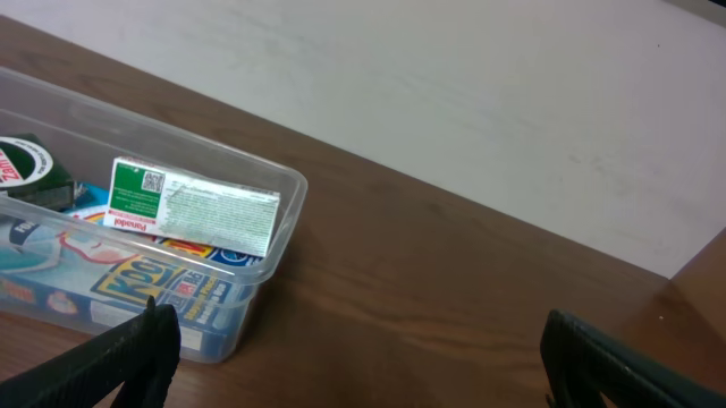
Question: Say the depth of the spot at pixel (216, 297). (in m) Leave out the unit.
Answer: 0.249

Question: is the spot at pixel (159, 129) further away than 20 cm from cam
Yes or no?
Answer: Yes.

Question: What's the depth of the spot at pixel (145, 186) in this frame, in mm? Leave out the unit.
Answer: 260

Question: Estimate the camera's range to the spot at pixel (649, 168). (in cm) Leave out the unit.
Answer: 56.8

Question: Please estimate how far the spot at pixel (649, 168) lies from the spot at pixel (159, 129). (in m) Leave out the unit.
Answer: 0.670

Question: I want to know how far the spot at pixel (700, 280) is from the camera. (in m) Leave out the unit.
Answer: 0.615

